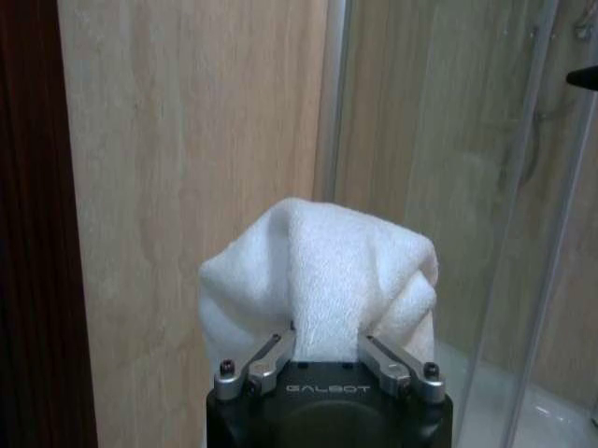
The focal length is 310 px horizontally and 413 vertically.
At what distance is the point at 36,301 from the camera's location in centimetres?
30.6

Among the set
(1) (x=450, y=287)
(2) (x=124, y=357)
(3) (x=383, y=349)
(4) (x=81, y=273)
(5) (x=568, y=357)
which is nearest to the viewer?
(3) (x=383, y=349)

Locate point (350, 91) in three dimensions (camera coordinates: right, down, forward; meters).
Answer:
(0.106, -0.225, 0.670)

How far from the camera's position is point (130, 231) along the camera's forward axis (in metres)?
0.386

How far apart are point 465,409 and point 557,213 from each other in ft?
1.069

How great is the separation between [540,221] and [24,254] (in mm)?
721

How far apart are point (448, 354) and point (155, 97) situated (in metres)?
0.619

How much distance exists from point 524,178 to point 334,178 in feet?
1.190

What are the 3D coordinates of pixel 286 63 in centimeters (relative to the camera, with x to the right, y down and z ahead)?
(-3.1, -23.0, 56.8)

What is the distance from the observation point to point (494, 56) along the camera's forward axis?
1.695ft

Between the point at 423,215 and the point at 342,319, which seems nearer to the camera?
the point at 342,319

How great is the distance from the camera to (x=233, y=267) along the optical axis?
225 mm

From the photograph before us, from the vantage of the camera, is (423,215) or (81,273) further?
(423,215)

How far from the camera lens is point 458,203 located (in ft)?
1.877

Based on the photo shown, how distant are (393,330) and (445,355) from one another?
511 millimetres

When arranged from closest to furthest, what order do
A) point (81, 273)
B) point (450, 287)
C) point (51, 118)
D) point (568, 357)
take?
point (51, 118) < point (81, 273) < point (450, 287) < point (568, 357)

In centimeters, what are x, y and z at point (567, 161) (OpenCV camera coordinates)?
(43.3, -8.2, 49.4)

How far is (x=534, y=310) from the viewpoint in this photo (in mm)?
539

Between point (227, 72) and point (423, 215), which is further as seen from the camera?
point (423, 215)

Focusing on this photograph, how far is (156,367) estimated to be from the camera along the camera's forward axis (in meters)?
0.453

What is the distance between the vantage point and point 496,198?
0.538m

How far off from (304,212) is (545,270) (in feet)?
1.750

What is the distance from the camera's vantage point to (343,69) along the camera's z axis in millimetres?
661
